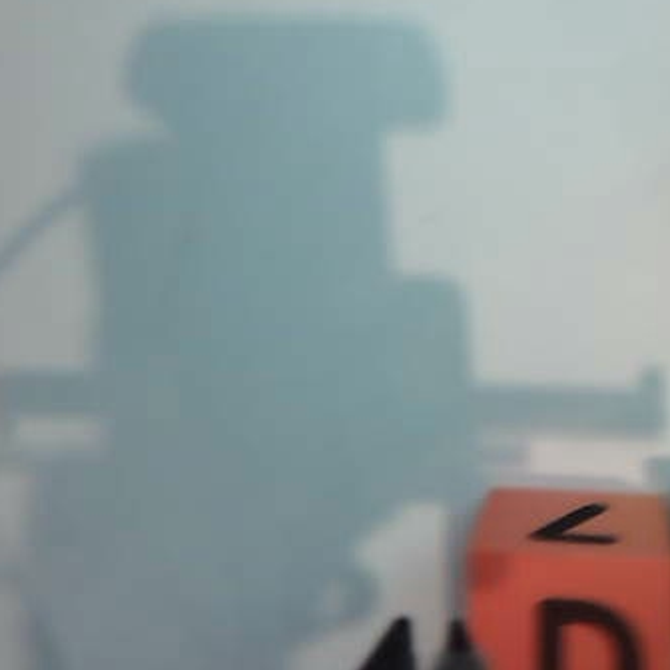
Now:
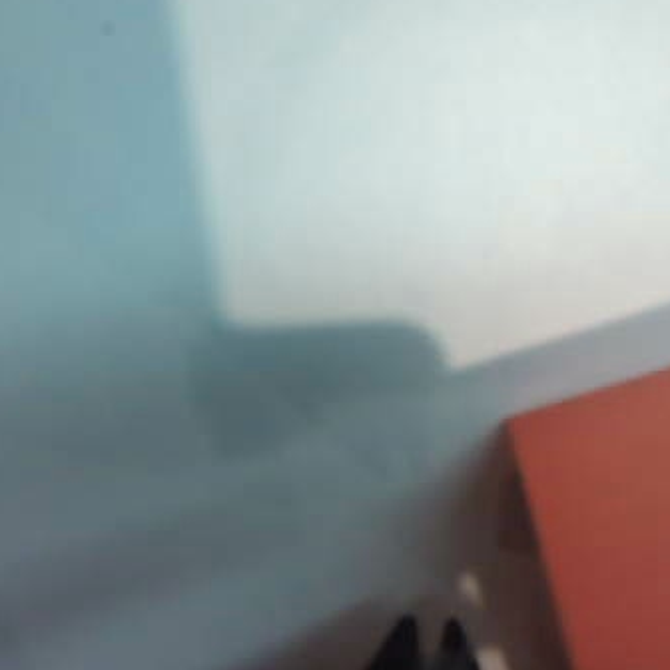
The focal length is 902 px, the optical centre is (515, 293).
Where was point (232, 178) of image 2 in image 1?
[566, 440]
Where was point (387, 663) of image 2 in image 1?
on the gripper
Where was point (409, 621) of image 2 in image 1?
on the gripper
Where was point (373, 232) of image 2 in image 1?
[619, 461]
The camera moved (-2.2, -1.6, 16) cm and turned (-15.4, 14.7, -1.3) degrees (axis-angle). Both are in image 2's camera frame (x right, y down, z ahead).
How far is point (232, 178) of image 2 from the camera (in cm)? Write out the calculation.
In image 1: (566, 440)
Lens distortion: small
With the camera's turn undone = (566, 440) rotated by (15.4, -14.7, 1.3) degrees = (331, 193)
Disparity in x = 331 − 232 = 99 px
Pixels from centre = 331 − 515 = -184 px
Depth = (focal length × move right − pixels from centre × move ahead) ÷ disparity = (902 × (-2.2) − (-184) × 16) ÷ 99 = (-1984.4 − (-2944)) ÷ 99 = 959.6 ÷ 99 = 9.7 cm
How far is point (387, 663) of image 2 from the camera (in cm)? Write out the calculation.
In image 1: it moves with the camera, so can't triangulate
Depth by eye ≈ 8.7 cm
